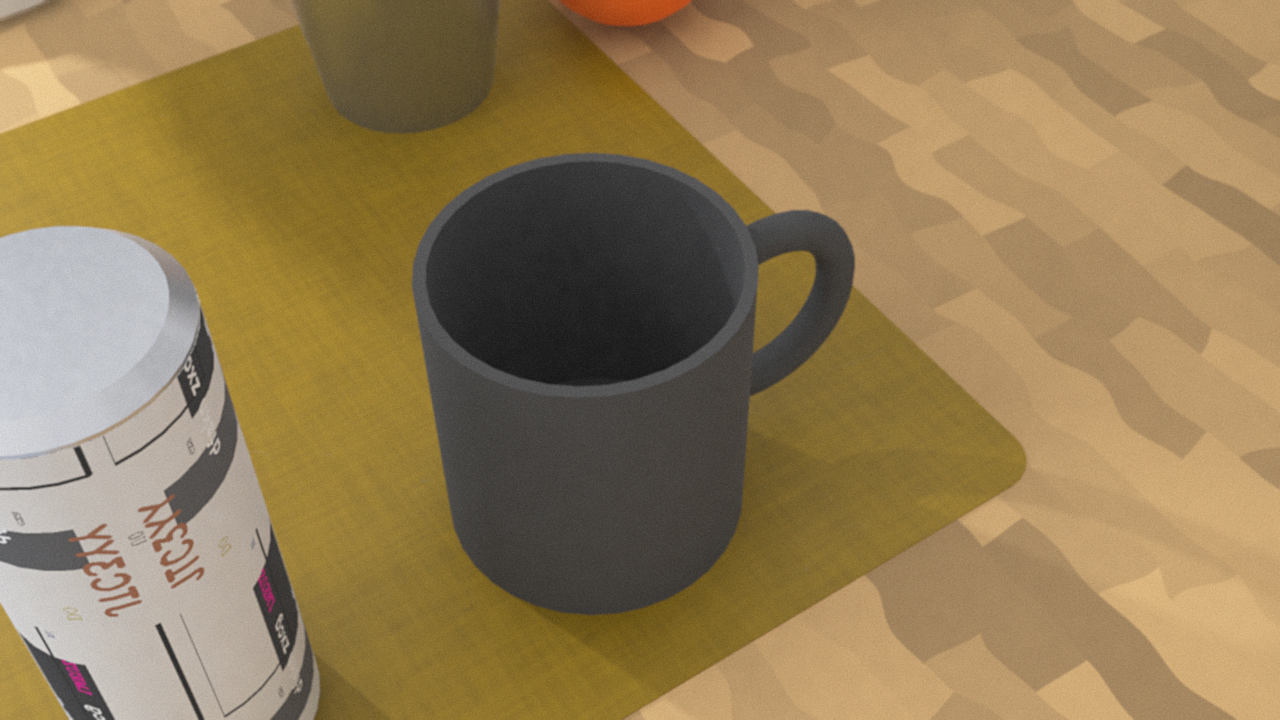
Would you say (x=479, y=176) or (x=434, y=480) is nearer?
(x=434, y=480)

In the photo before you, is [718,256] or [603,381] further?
[603,381]

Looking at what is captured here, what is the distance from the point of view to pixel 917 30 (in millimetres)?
530

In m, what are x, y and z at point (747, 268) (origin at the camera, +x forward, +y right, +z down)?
(0.334, 0.024, -0.020)

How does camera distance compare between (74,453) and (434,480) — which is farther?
(434,480)

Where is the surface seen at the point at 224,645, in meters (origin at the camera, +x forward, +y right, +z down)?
(0.298, -0.082, 0.056)

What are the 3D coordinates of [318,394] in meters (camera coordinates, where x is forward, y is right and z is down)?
(0.419, -0.089, 0.010)

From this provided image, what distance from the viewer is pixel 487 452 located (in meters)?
0.334

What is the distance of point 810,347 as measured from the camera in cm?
39.3

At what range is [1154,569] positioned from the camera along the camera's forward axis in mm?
379

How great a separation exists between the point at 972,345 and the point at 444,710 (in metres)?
0.182

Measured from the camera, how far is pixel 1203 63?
1.693 ft

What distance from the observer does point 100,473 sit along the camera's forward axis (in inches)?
9.78

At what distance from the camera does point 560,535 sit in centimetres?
34.6

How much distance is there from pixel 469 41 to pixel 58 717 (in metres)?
0.235

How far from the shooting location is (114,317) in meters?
0.254

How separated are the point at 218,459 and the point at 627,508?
10.1 centimetres

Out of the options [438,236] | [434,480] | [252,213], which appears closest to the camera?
[438,236]

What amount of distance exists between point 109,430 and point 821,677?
184 mm

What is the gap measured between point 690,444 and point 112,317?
13.0 cm

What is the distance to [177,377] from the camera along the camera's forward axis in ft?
0.826

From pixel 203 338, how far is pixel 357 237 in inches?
7.99

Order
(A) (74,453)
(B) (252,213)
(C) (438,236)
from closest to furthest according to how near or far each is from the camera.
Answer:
(A) (74,453), (C) (438,236), (B) (252,213)
